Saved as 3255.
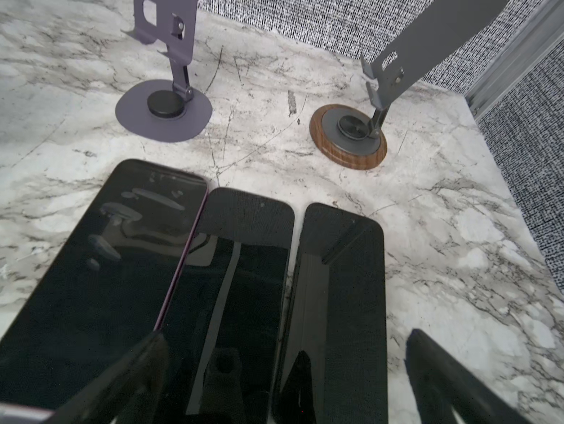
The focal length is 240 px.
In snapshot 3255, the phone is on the left.
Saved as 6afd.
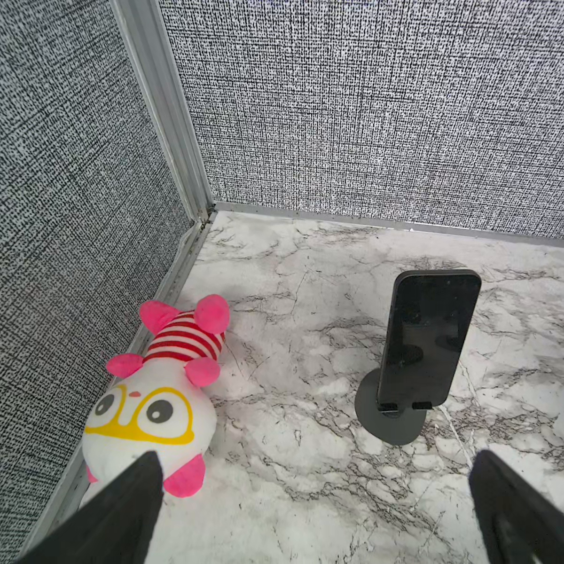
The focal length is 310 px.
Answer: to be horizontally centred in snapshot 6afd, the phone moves left.
